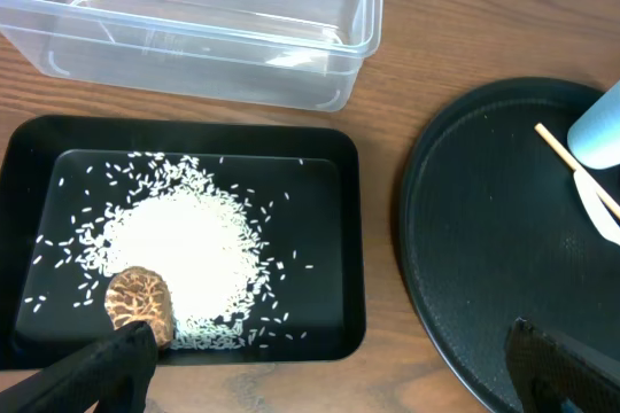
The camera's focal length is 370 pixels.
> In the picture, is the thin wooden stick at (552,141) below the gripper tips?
no
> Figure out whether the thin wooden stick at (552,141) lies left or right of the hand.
right
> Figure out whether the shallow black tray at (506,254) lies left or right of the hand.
right
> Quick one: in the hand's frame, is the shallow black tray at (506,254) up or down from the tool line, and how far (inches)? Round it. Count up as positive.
-5
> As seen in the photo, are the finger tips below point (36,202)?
yes
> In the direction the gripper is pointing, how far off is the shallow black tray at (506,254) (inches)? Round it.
9
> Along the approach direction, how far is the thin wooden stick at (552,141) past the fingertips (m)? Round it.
0.31
